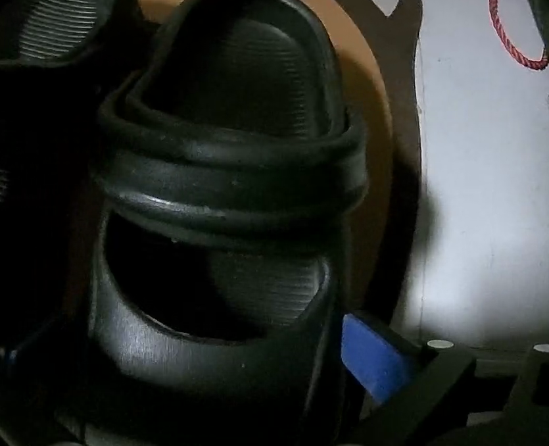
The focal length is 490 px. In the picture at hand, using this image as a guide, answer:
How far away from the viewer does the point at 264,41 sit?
172mm

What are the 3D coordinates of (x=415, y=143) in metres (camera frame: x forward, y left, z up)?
(0.250, -0.076, 0.041)

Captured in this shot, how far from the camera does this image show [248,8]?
0.17 m

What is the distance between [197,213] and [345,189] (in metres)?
0.04

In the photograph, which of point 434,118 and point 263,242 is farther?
point 434,118

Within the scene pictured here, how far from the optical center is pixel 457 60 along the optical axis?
27.6 cm

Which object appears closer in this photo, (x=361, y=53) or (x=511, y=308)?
(x=511, y=308)

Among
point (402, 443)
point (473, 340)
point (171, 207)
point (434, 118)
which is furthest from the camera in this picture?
point (434, 118)

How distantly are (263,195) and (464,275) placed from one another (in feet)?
0.50

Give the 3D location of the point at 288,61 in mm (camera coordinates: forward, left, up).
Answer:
(169, -6, 58)

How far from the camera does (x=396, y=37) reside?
274mm

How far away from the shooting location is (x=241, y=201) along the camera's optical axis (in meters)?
0.11

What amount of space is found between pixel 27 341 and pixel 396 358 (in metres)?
0.08

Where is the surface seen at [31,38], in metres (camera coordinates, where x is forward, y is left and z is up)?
(0.175, 0.100, 0.077)

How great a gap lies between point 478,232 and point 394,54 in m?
0.11

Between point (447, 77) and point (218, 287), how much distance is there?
21.0 centimetres

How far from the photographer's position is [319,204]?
116mm

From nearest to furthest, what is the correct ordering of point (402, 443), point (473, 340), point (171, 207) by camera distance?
point (402, 443) → point (171, 207) → point (473, 340)

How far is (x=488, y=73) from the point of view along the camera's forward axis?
0.28 meters

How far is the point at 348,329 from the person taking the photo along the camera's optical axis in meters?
0.12

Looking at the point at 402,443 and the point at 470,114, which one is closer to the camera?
the point at 402,443

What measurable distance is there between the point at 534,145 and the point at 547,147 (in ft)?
0.03

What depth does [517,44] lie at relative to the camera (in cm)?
28.9
